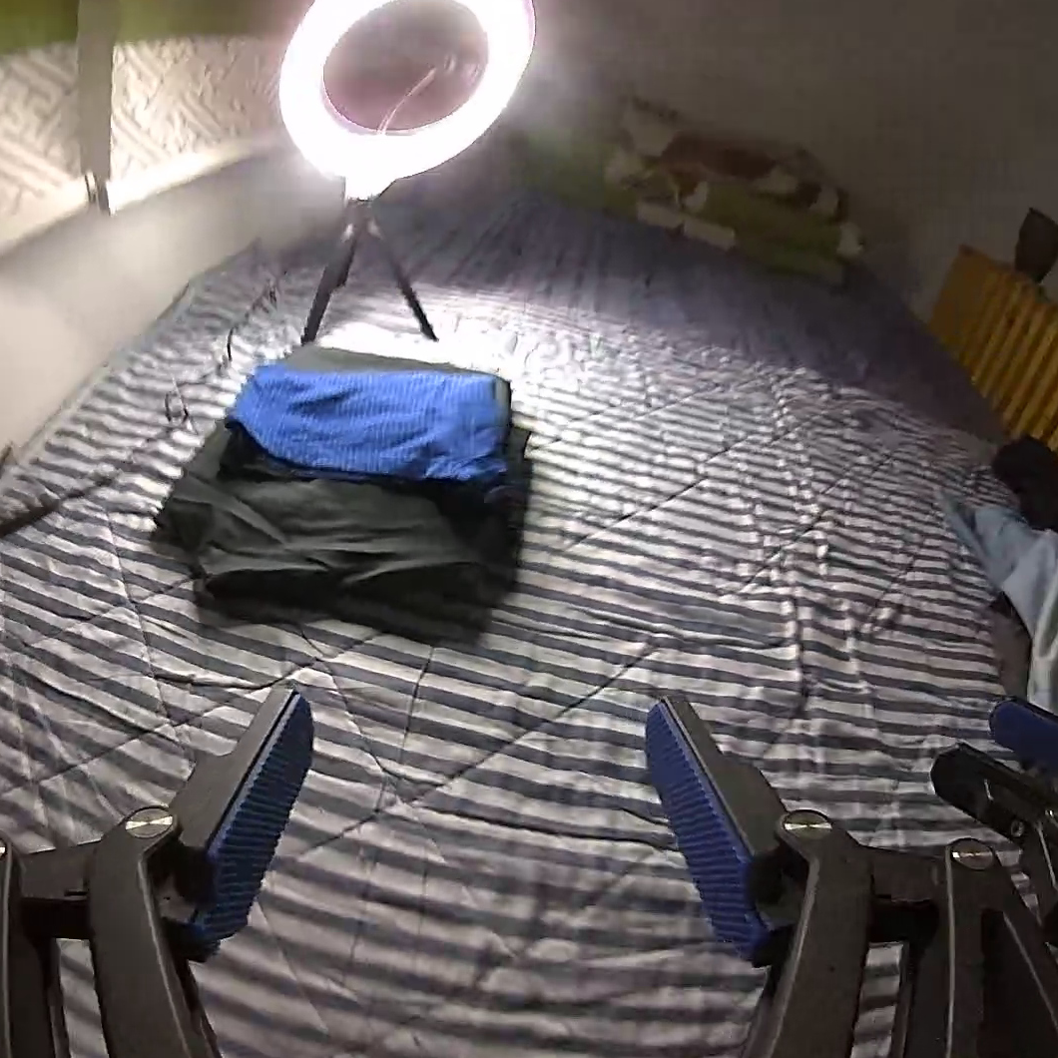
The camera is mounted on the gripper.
Question: Figure out the length of the blue garment. Measure in cm.
Answer: 21.4 cm

Question: how far is the blue garment @ (367, 426) from the striped bedspread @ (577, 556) in real life
Measure in cm.
Answer: 18.8 cm

